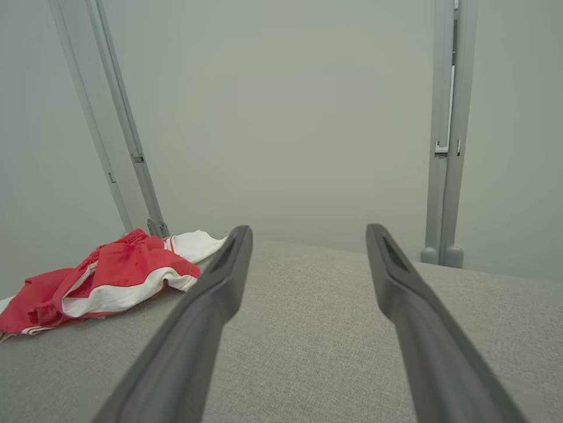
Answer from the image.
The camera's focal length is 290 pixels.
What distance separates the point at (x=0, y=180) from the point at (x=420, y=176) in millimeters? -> 1008 mm
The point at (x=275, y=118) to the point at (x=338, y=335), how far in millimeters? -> 583 mm
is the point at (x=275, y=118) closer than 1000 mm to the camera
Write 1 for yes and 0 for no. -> 1
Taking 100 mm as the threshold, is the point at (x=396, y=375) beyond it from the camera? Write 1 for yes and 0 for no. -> 1
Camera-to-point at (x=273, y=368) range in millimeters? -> 275 mm
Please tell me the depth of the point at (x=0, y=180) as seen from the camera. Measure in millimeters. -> 724 mm
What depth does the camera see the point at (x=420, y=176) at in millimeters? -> 627 mm
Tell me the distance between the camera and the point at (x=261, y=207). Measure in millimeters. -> 866 mm
